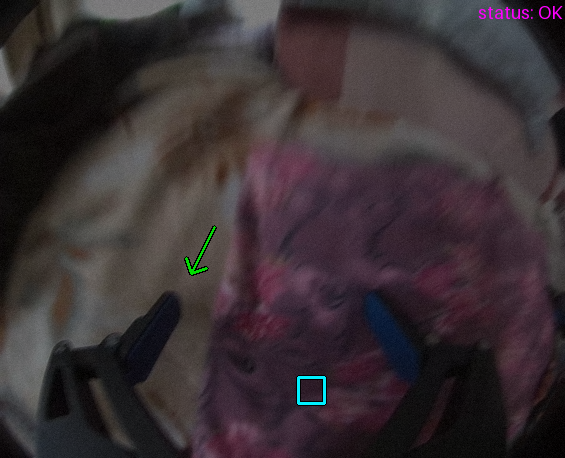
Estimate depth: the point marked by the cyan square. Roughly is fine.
8 cm.

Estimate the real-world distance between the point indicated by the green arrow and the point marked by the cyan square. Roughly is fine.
9 cm.

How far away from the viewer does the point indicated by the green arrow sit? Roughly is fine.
11 cm.

